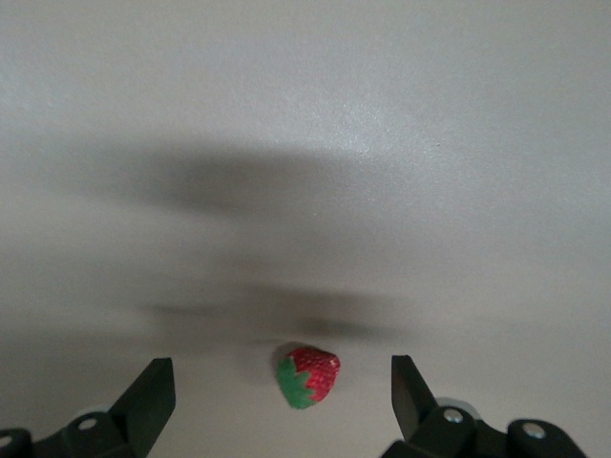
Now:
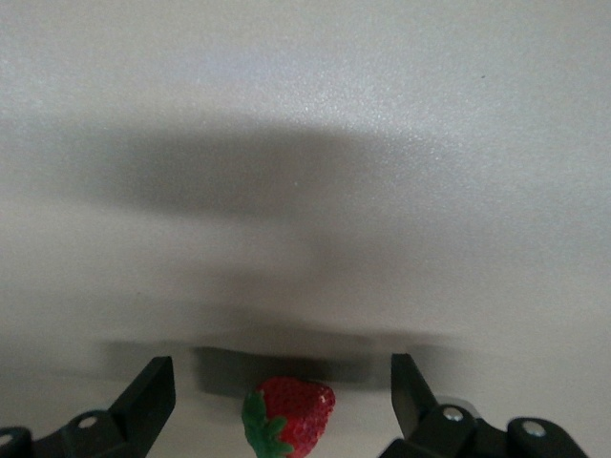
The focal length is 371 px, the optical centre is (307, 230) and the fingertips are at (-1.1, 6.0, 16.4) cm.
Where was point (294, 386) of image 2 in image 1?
[312, 354]
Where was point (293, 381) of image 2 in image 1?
[311, 350]
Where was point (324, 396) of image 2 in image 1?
[333, 361]
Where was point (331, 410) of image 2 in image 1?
[338, 371]
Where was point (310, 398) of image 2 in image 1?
[324, 362]
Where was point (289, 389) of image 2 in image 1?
[309, 356]
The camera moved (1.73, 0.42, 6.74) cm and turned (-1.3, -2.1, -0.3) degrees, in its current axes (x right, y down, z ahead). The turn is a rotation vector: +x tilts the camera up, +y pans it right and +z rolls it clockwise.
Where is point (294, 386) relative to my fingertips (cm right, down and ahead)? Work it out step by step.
In image 1: (312, 354)
Lens distortion: small
With the camera's turn undone = (312, 354) rotated by (1.3, 2.1, 0.3) degrees = (325, 345)
Shift in y = 345 - 386 = -41 px
Pixels from centre = 345 - 230 = 115 px
Depth = (focal length * move down - pixels from centre * move ahead) / shift = (371 * 0.42 - 115 * 6.74) / (-41) = (155.82 - 775.1) / (-41) = -619.28 / (-41) = 15.1 cm
Right of the camera = (x - centre x) * depth / focal length = (294 - 307) * 15.1 / 371 = -0.5 cm
Down from the camera = (y - centre y) * depth / focal length = (386 - 230) * 15.1 / 371 = 6.3 cm
From the fingertips = (right, down, depth) - fingertips = (-0.5, 6.3, 15.1) - (-1.1, 6.0, 16.4) = (0.6, 0.3, -1.3) cm
Between the fingers? yes
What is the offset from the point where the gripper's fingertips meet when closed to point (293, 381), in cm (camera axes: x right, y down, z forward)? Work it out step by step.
In image 1: (311, 350)
Lens distortion: small
With the camera's turn undone = (311, 350) rotated by (1.3, 2.1, 0.3) degrees = (324, 341)
Shift in y = 341 - 381 = -40 px
Pixels from centre = 341 - 230 = 111 px
Depth = (focal length * move down - pixels from centre * move ahead) / shift = (371 * 0.42 - 111 * 6.74) / (-40) = (155.82 - 748.14) / (-40) = -592.32 / (-40) = 14.8 cm
Right of the camera = (x - centre x) * depth / focal length = (293 - 307) * 14.8 / 371 = -0.6 cm
Down from the camera = (y - centre y) * depth / focal length = (381 - 230) * 14.8 / 371 = 6.0 cm
From the fingertips = (right, down, depth) - fingertips = (-0.6, 6.0, 14.8) - (-1.1, 6.0, 16.4) = (0.5, 0.0, -1.6) cm
Between the fingers? yes
